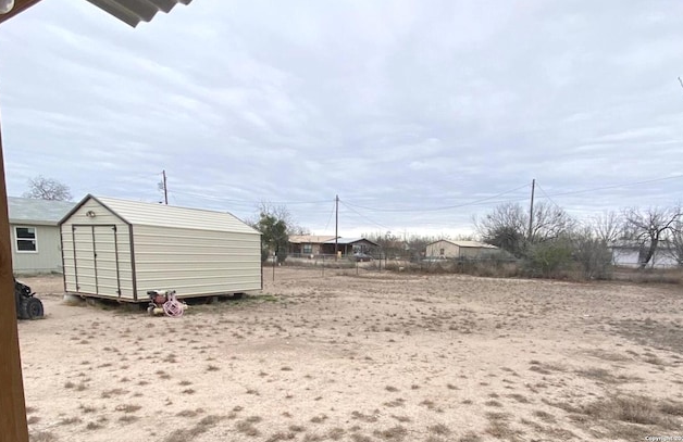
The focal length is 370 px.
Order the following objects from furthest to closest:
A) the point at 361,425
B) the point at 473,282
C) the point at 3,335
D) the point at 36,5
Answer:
the point at 473,282
the point at 361,425
the point at 36,5
the point at 3,335

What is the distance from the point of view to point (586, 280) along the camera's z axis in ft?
62.4

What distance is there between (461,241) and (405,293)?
132ft

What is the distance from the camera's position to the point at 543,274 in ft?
67.5

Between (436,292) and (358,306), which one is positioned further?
(436,292)

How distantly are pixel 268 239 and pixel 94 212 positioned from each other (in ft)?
70.5

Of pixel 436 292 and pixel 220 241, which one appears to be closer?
pixel 220 241

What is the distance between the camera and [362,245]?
49.3 meters

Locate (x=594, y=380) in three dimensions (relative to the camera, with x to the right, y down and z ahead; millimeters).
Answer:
(2908, 1840, 4223)

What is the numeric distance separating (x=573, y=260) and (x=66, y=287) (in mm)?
22635

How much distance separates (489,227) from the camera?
34560 millimetres

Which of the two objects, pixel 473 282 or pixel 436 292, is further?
pixel 473 282

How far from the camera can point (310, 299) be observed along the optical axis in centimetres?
1113

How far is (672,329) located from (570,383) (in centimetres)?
529

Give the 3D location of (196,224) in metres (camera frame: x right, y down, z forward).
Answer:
(-3.89, 0.09, 9.87)

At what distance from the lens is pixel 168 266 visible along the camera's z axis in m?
8.94

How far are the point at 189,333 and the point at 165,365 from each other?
1.89 meters

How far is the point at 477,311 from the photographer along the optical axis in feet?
31.1

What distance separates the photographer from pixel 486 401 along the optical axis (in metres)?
3.54

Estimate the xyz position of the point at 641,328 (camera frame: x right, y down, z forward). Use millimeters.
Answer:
(6088, 2191, 7467)

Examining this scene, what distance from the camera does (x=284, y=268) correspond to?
2525cm

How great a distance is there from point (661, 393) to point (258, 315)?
272 inches

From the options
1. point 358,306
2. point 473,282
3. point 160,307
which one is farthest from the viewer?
point 473,282
